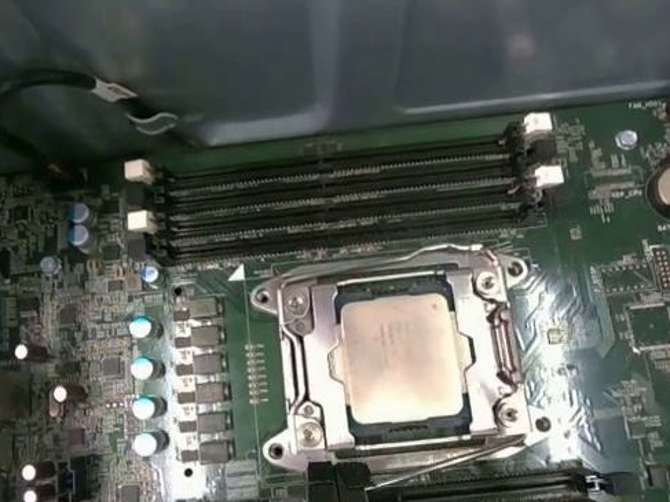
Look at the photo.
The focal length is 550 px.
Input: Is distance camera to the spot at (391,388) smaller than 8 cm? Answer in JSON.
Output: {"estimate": false}
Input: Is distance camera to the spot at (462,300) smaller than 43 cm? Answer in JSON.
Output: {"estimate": true}
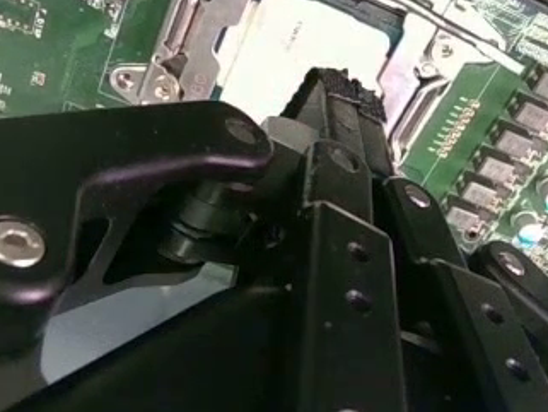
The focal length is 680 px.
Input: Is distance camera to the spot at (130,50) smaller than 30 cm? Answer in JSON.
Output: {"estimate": true}
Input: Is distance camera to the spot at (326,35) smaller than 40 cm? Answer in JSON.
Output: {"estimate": true}
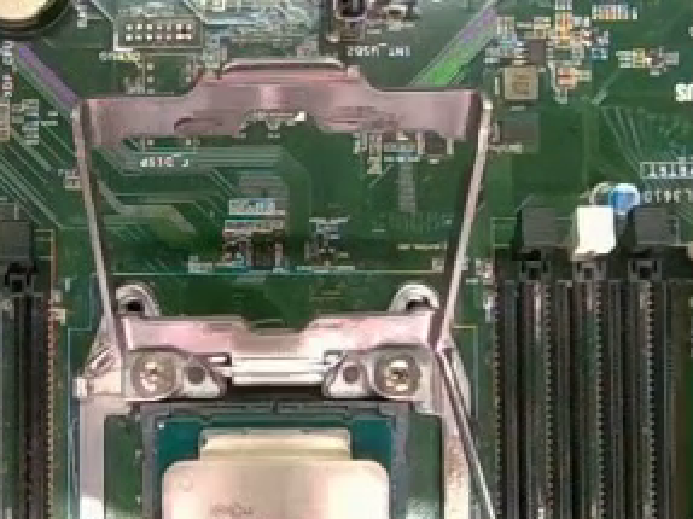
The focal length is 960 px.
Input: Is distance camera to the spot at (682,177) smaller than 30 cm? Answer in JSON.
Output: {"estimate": true}
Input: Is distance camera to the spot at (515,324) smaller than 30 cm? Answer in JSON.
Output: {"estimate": true}
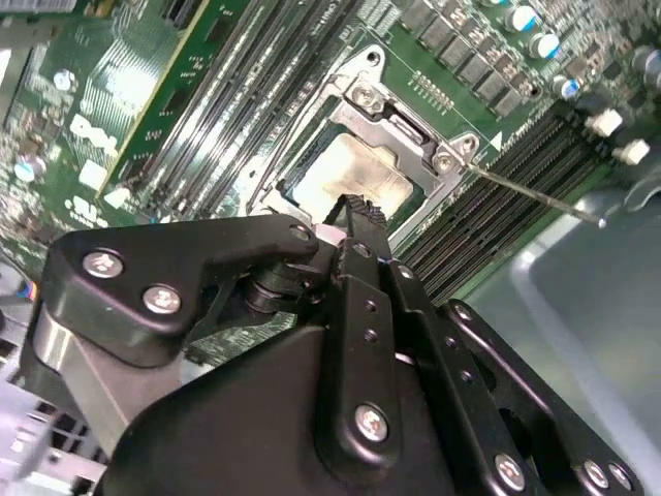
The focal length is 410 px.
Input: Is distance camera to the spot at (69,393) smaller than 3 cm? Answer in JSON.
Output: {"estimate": false}
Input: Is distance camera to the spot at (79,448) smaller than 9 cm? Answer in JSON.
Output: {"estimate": false}
